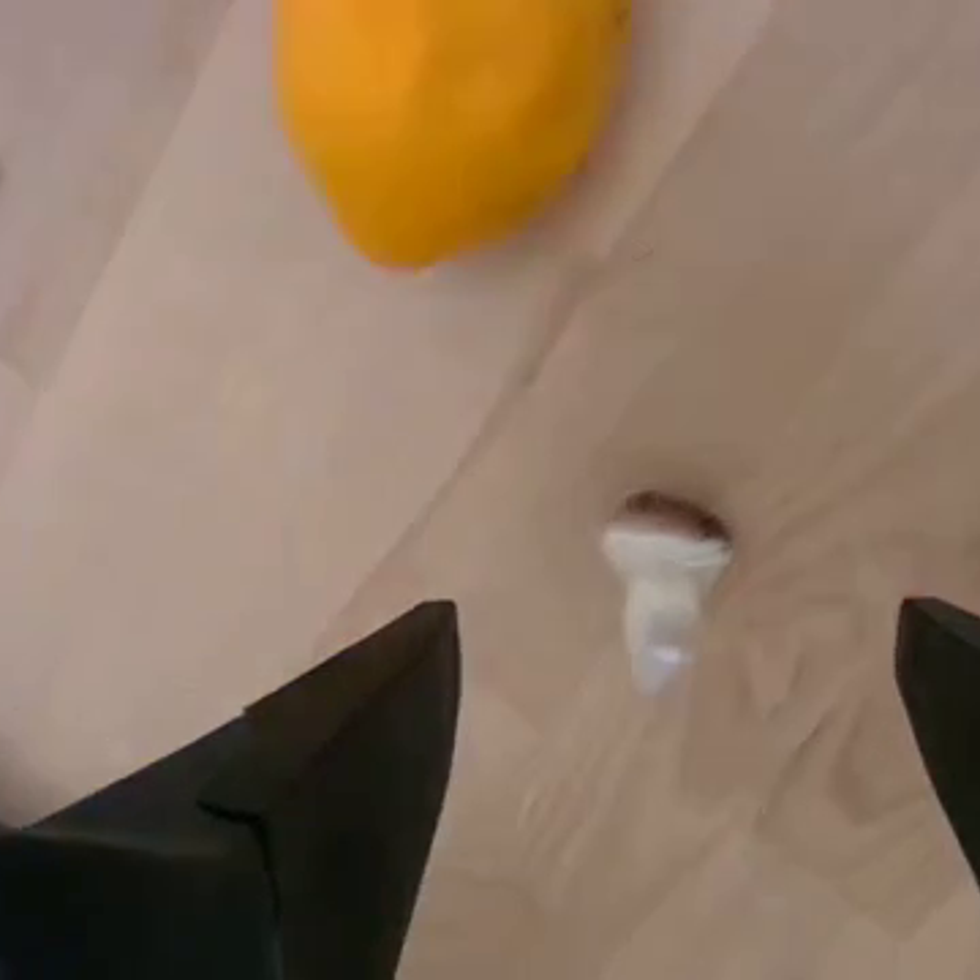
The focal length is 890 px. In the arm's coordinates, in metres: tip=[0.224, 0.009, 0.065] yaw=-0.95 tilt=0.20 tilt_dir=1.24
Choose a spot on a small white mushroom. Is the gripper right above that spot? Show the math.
Small white mushroom: at (665, 589)
Where the gripper would land: (687, 525)
Gap right in the image ≈ -0.005 m
Gap up in the image ≈ -0.015 m
Image right, in the arm's axes = (cos(yaw), sin(yaw)) = (cos(-0.95), sin(-0.95)) = (0.582, -0.813)
Image up, in the arm's axes = (-sin(yaw), cos(yaw)) = (0.813, 0.582)
Move = gap right · image right + gap up · image up = -0.005 · (0.582, -0.813) + (-0.015) · (0.813, 0.582) = (-0.015, -0.005) m
Goal = tip + move = (0.224, 0.009) + (-0.015, -0.005) = (0.209, 0.004) m
Length of the move = √((-0.015)² + (-0.005)²) = 0.016 m
Lined up (within 0.02 m)? 0.016 < 0.02, so yes
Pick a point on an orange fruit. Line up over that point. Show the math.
Orange fruit: at (445, 110)
Where the gripper would land: (687, 525)
Gap right in the image ≈ -0.036 m
Gap up in the image ≈ 0.071 m
Image right, in the arm's axes = (cos(yaw), sin(yaw)) = (cos(-0.95), sin(-0.95)) = (0.582, -0.813)
Image up, in the arm's axes = (-sin(yaw), cos(yaw)) = (0.813, 0.582)
Move = gap right · image right + gap up · image up = -0.036 · (0.582, -0.813) + 0.071 · (0.813, 0.582) = (0.037, 0.071) m
Goal = tip + move = (0.224, 0.009) + (0.037, 0.071) = (0.261, 0.080) m
Length of the move = √(0.037² + 0.071²) = 0.080 m
Lined up before the move (within 0.02 m)? 0.080 ≥ 0.02, so no
